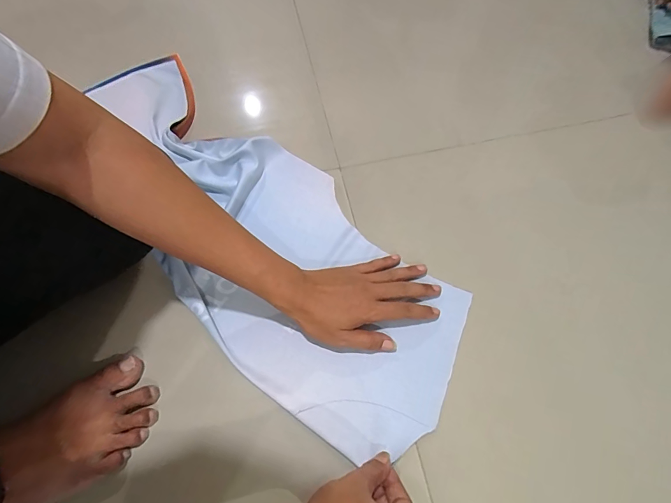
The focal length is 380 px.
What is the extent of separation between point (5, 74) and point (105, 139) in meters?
0.075

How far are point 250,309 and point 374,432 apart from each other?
0.212m

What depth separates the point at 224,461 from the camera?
1.380 feet

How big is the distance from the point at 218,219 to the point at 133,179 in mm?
85

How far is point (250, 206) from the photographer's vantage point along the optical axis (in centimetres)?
56.6

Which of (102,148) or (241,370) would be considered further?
(241,370)

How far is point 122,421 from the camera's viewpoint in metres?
0.423

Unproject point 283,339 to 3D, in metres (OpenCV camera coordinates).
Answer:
(-0.065, 0.110, 0.481)

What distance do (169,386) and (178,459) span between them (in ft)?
0.264

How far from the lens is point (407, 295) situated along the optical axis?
472 mm

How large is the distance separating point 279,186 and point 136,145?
257 mm

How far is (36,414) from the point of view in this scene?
1.329 ft

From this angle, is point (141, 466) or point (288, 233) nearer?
point (141, 466)

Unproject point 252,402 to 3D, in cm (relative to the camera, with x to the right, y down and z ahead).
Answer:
(-9.6, 17.5, 44.3)

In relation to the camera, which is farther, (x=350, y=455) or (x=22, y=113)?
(x=350, y=455)

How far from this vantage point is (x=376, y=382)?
45.6 cm

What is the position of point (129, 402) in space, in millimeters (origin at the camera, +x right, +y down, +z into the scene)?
(-231, 170, 428)

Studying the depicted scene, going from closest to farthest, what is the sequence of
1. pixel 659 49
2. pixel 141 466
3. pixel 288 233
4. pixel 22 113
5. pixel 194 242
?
pixel 22 113 < pixel 194 242 < pixel 141 466 < pixel 288 233 < pixel 659 49

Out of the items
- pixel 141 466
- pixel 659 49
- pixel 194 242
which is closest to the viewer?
pixel 194 242

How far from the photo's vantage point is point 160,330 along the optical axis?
48.4 cm

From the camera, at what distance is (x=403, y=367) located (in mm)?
465

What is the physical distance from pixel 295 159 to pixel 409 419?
0.400 metres

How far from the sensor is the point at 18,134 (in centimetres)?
26.0
